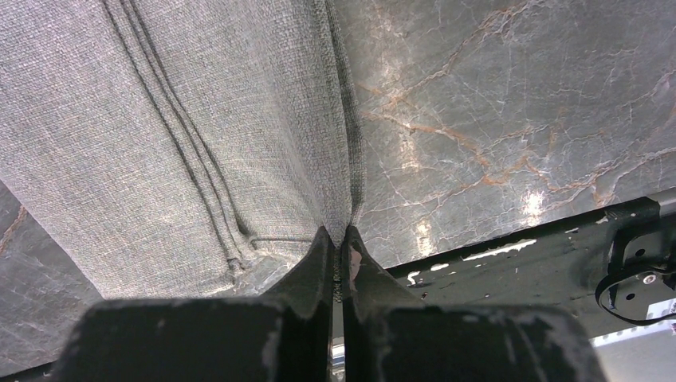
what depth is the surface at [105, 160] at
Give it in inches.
about 6.1in

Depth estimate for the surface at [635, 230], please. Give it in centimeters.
about 21.5cm

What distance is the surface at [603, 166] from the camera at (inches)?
about 7.6in

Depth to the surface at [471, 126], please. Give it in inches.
about 6.8in

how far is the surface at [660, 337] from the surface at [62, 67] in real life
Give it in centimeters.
about 42.8cm

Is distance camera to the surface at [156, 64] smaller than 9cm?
no

